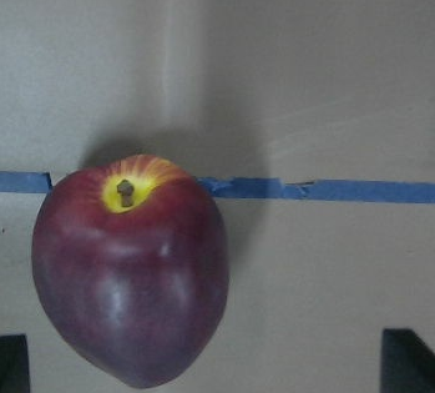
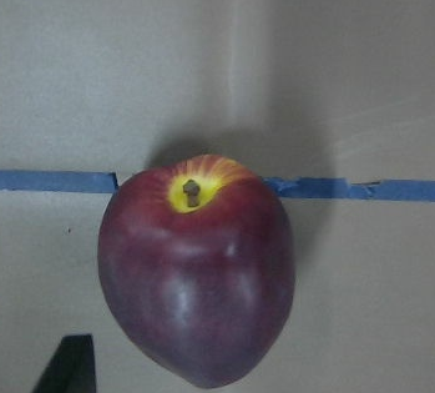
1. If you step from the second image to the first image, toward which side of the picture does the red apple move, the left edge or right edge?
Left edge.
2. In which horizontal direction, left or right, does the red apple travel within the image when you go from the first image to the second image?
Right.
